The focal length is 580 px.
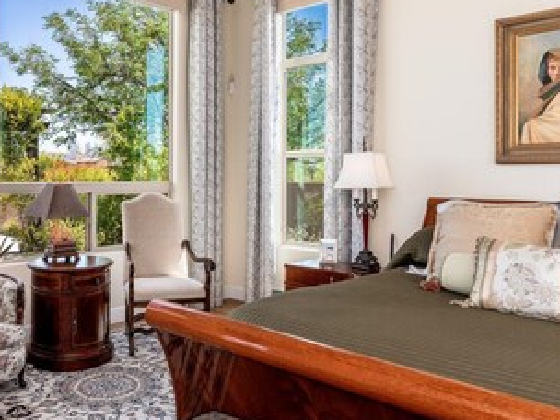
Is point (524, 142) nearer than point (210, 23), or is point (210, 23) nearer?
point (524, 142)

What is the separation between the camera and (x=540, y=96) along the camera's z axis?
3.68 m

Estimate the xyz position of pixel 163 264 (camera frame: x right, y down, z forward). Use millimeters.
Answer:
(-905, 410, 4340)

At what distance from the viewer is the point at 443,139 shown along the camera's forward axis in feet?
13.4

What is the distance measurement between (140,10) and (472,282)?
3417mm

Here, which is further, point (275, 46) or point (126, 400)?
point (275, 46)

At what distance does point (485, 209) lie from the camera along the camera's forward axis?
3.23 meters

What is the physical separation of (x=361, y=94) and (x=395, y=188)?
0.71m

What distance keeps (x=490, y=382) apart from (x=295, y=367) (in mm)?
528

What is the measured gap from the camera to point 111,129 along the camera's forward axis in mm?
4508

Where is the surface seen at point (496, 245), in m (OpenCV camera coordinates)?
(0.91, 0.15, 2.71)

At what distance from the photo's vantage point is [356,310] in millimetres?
2407

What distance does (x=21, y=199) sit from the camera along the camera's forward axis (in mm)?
3910

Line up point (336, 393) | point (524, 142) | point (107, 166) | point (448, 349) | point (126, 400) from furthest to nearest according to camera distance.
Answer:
point (107, 166)
point (524, 142)
point (126, 400)
point (448, 349)
point (336, 393)

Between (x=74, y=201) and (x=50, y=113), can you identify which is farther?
(x=50, y=113)

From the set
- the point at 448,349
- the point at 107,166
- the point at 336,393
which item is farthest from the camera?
the point at 107,166

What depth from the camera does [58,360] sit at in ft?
11.0

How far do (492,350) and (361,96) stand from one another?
2598 mm

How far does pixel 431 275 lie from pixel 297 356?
170cm

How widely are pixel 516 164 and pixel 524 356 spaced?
213cm

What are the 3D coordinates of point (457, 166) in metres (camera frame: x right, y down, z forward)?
(1.13, -0.30, 4.02)

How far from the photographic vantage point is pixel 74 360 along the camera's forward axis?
3398mm

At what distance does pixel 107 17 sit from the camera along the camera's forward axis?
4.43 m
